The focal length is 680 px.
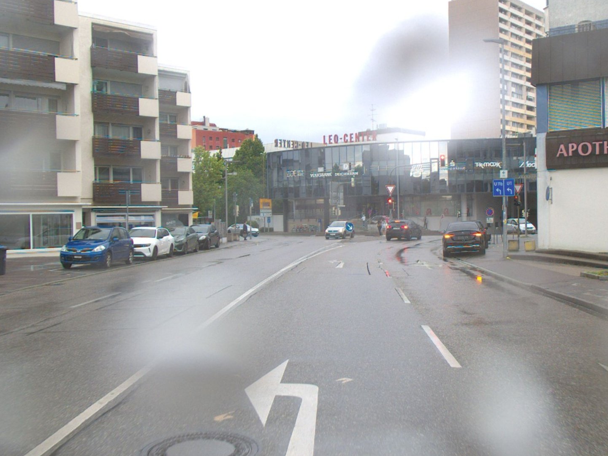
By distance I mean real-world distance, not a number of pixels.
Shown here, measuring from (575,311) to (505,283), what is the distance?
5.27 m

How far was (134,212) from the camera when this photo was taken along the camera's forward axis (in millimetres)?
46876

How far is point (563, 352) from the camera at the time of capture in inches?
318

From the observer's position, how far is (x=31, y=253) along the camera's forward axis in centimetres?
3448

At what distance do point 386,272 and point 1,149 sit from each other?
2334 cm

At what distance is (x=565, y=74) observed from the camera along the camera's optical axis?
29.0 m

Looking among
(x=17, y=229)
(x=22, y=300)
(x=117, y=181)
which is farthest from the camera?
(x=117, y=181)

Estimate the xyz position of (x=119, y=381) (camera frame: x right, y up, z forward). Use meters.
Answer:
(-1.76, -1.39, 6.65)

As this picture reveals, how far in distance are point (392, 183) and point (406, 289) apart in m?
43.4

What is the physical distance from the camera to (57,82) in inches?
1380

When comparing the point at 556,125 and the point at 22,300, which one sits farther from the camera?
the point at 556,125

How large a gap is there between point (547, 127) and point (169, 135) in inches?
1478

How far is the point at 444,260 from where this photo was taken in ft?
87.9

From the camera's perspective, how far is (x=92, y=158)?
1770 inches

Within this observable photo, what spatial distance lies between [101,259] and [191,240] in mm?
12483

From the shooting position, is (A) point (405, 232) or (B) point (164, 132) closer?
(A) point (405, 232)

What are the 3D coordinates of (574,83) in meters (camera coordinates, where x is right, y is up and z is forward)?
(11.81, 6.00, 29.10)

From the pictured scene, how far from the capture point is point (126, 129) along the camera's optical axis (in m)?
48.6

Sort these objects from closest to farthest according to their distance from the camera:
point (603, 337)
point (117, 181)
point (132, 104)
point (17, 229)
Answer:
point (603, 337) → point (17, 229) → point (132, 104) → point (117, 181)

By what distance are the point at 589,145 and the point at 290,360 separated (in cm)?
2467

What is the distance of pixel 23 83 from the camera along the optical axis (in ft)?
112

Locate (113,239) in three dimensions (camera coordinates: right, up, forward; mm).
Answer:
(-7368, -424, 26892)
